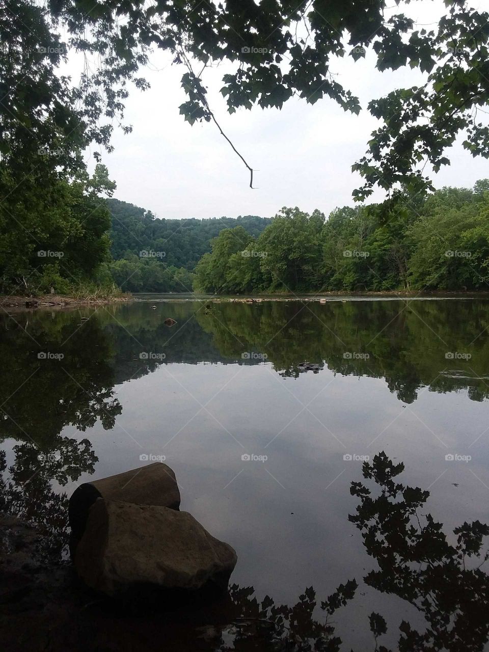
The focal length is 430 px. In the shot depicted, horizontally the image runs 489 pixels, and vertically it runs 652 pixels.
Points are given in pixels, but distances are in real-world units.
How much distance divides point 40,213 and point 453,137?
56.5ft

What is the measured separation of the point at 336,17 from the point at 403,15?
53.6 inches

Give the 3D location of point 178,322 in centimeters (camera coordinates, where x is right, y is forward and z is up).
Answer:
(-311, 2022, 18)

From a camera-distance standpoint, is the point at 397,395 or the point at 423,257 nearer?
the point at 397,395

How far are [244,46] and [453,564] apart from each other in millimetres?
5904

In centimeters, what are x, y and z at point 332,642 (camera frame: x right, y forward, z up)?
(46, 227, -167)

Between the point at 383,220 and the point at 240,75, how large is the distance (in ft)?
11.6

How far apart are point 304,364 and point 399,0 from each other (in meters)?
6.26

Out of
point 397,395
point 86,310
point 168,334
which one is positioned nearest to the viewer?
point 397,395

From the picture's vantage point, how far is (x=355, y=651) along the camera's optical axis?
7.18 ft

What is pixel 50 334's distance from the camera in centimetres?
1435

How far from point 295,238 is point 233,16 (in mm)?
73838

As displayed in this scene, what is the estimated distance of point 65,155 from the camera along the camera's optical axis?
832cm

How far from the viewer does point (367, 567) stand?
284 cm

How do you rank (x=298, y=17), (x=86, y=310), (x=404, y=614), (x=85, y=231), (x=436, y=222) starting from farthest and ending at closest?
(x=436, y=222) > (x=85, y=231) > (x=86, y=310) > (x=298, y=17) > (x=404, y=614)

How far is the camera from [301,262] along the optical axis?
260 ft

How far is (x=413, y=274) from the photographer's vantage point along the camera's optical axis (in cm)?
5978

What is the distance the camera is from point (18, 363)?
9500 millimetres

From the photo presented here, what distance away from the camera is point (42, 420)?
5809 millimetres

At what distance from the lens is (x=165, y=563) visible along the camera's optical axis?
2541 mm

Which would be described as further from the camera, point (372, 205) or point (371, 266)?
point (371, 266)

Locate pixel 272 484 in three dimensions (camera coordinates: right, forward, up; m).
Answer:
(0.26, 3.96, -1.47)

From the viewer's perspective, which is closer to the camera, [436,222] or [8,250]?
[8,250]
